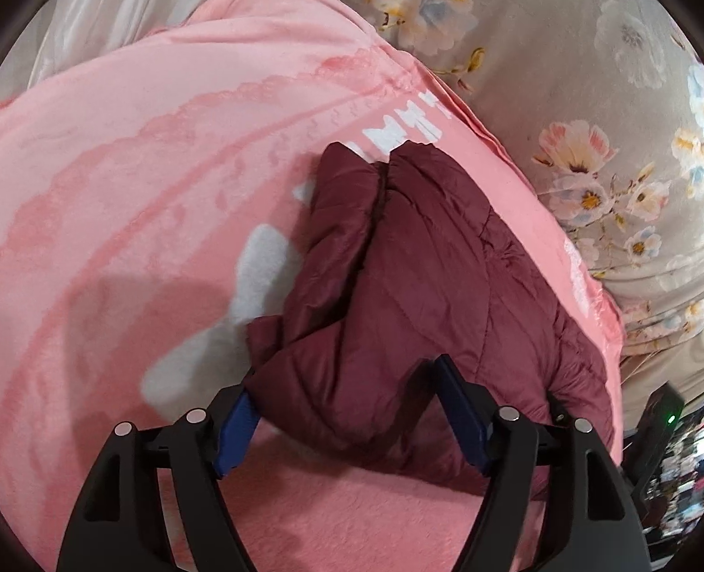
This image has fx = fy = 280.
Question: Tell me which of the surface at [482, 162] and the surface at [570, 240] is more distant from the lens.
1. the surface at [482, 162]
2. the surface at [570, 240]
Answer: 2

Question: Give me the difference in range between the surface at [313, 154] and the surface at [356, 238], the first being farther.
1. 14.4 inches
2. 4.8 inches
3. 2.8 inches
4. 8.4 inches
Answer: 3

Question: Distance of the surface at [192, 214] from the lens?
1. 5.2 inches
2. 8.6 inches
Answer: 1

Question: I want to know how far the surface at [437, 327] is from the camera.
1. 1.3 inches
2. 5.1 inches
3. 2.6 inches
Answer: 2

Question: What's the distance to the surface at [491, 131] from the camera position?
1. 10.6 inches
2. 21.4 inches
Answer: 2

Question: How far do you reckon the surface at [192, 214] is from the surface at [356, 238]?
1. 7.7 inches
2. 1.7 inches
3. 0.8 inches
4. 3.6 inches
Answer: 4

Question: how far away is the surface at [482, 162] from the surface at [491, 131]
1. 6.5 inches
2. 12.7 inches
Answer: 1

